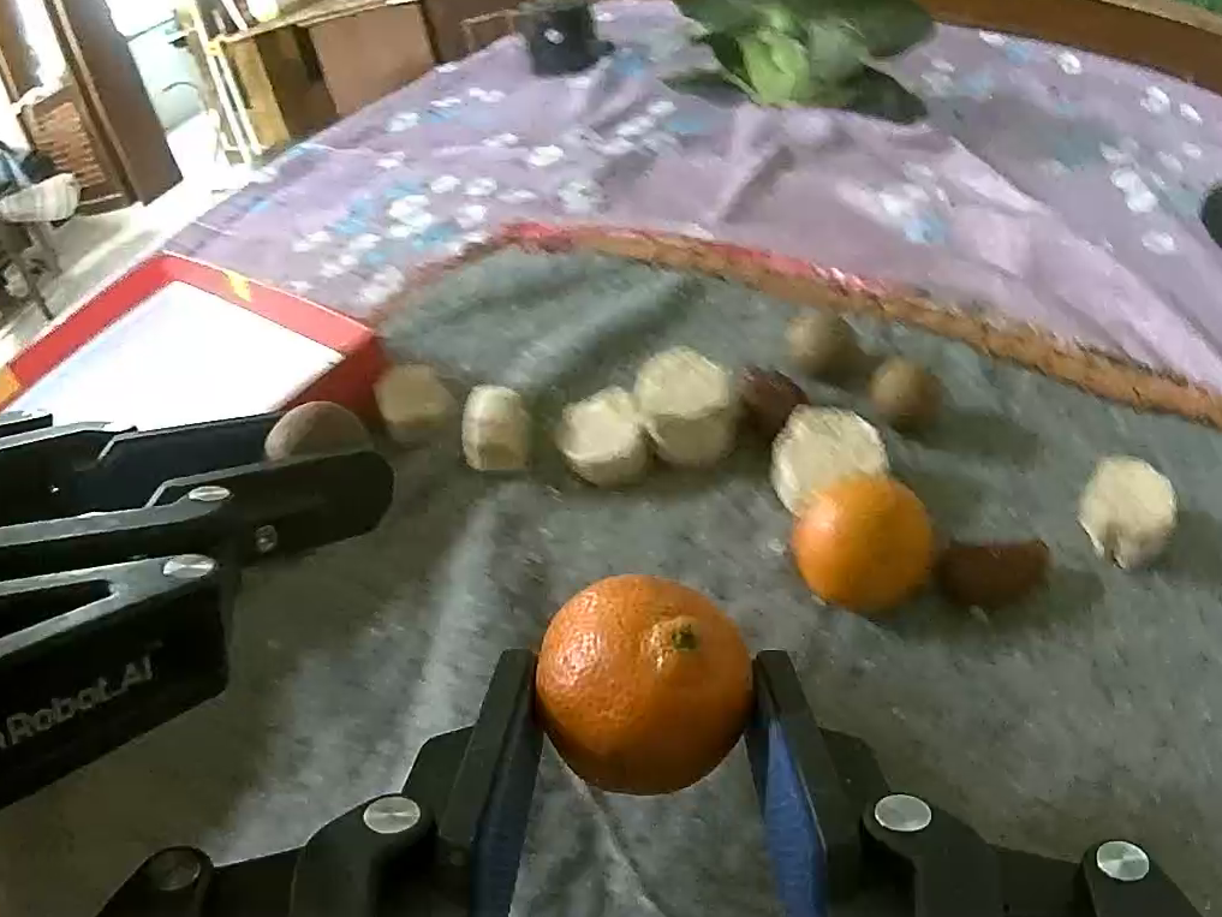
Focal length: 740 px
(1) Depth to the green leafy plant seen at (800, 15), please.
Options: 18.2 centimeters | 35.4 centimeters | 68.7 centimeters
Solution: 35.4 centimeters
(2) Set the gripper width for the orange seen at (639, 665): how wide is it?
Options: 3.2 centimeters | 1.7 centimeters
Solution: 3.2 centimeters
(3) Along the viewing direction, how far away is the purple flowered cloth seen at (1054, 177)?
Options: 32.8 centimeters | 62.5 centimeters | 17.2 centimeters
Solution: 32.8 centimeters
